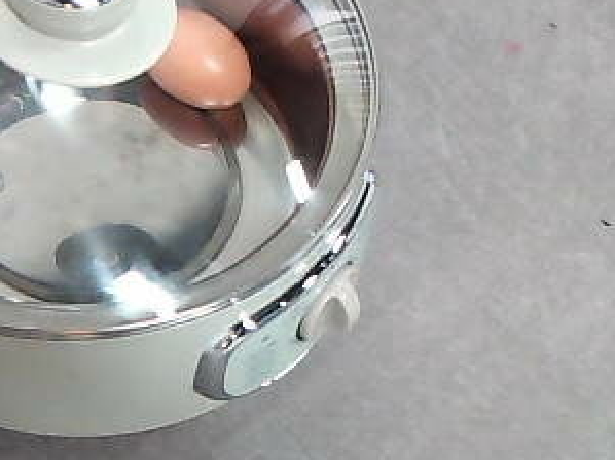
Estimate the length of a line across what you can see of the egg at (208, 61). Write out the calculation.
Actual size ~ 4.4 cm
Endpoints: (187, 105), (226, 26)
Size in pixels = sqrt((226 - 187)**2 + (105 - 26)**2) = 88 px
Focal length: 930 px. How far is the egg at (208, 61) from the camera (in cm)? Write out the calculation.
Distance from the camera = focal length * actual size / size in pixels = 930 * 4.4 / 88 = 46.5 cm
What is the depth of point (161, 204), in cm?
47.0
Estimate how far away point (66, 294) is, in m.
0.437
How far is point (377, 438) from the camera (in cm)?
47.5
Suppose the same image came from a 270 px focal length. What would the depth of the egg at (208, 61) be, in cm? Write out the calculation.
Distance from the camera = focal length * actual size / size in pixels = 270 * 4.4 / 88 = 13.5 cm
